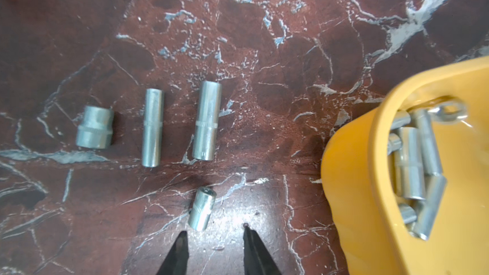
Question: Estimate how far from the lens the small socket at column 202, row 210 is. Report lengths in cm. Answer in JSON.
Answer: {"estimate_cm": 12.7}

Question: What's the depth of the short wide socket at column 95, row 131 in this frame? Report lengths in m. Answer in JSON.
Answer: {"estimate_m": 0.111}

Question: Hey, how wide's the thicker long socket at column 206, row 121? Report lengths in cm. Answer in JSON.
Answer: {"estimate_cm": 1.5}

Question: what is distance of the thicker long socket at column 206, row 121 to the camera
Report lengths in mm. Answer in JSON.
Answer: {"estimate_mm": 123}

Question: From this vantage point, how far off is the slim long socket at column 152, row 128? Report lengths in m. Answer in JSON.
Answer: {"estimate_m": 0.121}

